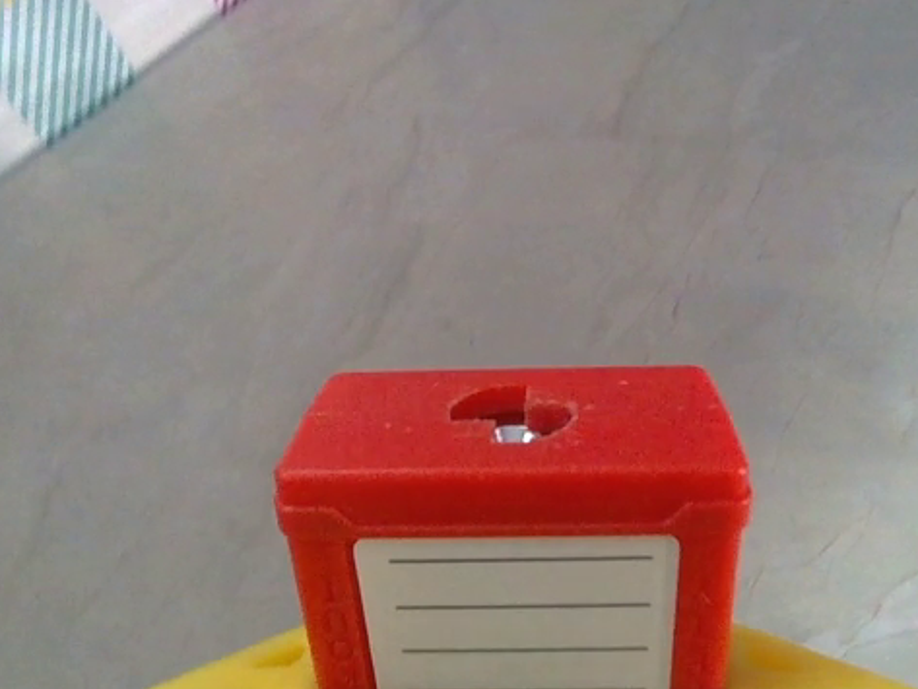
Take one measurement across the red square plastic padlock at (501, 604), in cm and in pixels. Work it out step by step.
Physical size ≈ 3.7 cm
Opposite edges: (303, 604), (732, 604)
Apparent size = 732 - 303 = 429 px
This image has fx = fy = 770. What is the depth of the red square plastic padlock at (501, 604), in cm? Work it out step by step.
Distance from the camera = focal length × physical size / apparent size = 770 × 3.7 / 429 = 6.6 cm
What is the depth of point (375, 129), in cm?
46.7
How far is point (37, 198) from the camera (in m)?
0.495
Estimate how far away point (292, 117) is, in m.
0.492
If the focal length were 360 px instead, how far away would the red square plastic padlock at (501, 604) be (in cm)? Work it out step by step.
Distance from the camera = focal length × physical size / apparent size = 360 × 3.7 / 429 = 3.1 cm
